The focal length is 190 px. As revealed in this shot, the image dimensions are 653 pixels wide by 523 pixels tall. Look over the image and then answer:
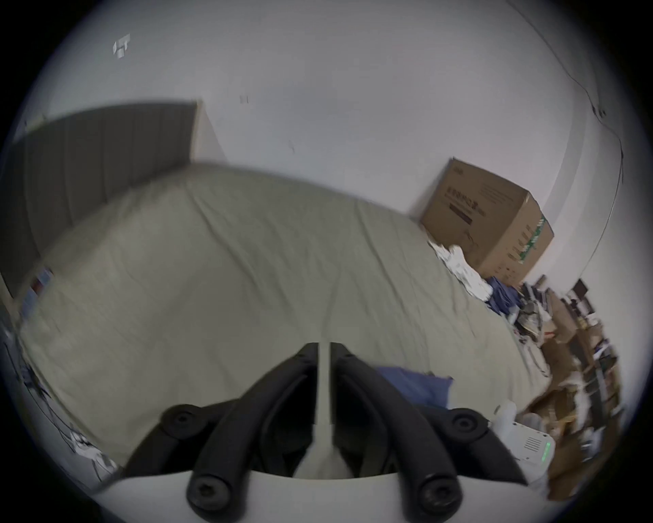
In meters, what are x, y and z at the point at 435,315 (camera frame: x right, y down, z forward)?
(0.283, 0.137, 0.441)

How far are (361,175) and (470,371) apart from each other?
104.9 cm

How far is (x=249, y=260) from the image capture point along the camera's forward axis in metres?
0.38

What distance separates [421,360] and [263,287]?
0.34 meters

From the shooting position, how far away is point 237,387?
0.19m

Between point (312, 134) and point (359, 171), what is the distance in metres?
0.34

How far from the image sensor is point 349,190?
1090 millimetres

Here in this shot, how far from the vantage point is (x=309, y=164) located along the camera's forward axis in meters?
0.98

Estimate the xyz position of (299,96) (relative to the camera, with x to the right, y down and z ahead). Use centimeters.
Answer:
(-13.9, -85.4, 74.7)

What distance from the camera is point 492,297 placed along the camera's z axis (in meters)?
0.62

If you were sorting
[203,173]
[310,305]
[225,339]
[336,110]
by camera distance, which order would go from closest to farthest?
[225,339]
[310,305]
[203,173]
[336,110]

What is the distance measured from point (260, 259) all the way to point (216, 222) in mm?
187

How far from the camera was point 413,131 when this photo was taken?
865 millimetres

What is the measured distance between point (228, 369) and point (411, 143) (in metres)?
1.25

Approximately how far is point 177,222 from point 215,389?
0.41 meters

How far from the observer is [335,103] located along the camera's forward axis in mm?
779

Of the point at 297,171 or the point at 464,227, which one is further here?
the point at 297,171

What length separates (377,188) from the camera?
3.559 ft

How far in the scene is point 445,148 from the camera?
91.0 centimetres

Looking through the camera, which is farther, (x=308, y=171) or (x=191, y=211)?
(x=308, y=171)

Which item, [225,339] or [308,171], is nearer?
[225,339]

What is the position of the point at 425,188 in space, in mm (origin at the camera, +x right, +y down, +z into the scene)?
(640, -476, 1083)

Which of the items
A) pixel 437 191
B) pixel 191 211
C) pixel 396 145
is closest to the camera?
pixel 191 211
